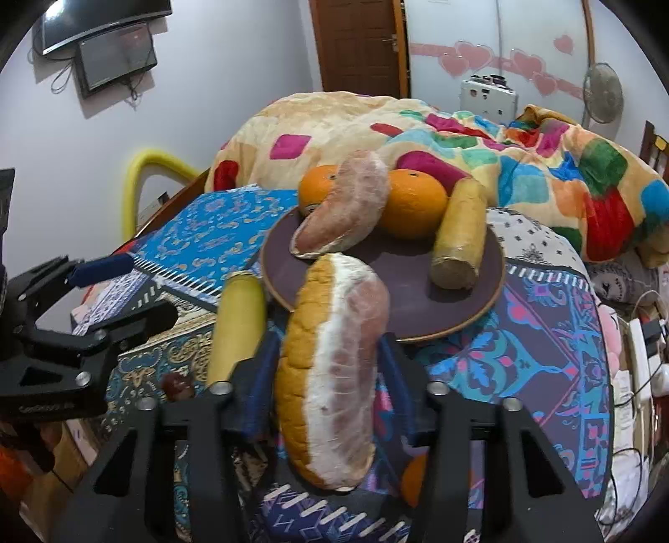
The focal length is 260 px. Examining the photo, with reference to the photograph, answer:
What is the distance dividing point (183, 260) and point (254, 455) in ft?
0.706

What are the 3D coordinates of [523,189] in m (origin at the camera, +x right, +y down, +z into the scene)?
(0.373, -0.168, 0.366)

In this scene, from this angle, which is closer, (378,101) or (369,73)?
(378,101)

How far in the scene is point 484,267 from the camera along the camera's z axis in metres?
0.168

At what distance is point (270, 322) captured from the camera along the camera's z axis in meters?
0.178

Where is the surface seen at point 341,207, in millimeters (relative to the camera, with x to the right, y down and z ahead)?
(10, -50, 183)

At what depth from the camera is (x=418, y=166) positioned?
1.222ft

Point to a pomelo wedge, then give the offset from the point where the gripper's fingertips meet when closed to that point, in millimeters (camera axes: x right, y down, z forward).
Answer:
(335, 359), offset (2, -6, -38)

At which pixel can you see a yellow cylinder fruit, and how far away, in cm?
(458, 238), 15.2 cm

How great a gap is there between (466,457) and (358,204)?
163 mm

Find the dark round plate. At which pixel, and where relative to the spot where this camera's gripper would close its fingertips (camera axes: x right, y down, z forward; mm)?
[485,301], offset (99, -21, 12)

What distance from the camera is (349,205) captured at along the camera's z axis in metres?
0.180

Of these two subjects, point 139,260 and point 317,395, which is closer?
point 317,395

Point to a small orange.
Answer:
(414, 480)

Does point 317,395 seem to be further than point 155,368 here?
No

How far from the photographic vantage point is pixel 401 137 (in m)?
0.433

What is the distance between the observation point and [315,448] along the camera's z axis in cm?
8.0

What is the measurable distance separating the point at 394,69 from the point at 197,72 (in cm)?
177.7

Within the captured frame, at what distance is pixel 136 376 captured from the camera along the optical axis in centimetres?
15.0

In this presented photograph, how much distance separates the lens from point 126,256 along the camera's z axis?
0.158 m

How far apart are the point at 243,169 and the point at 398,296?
59.5 centimetres
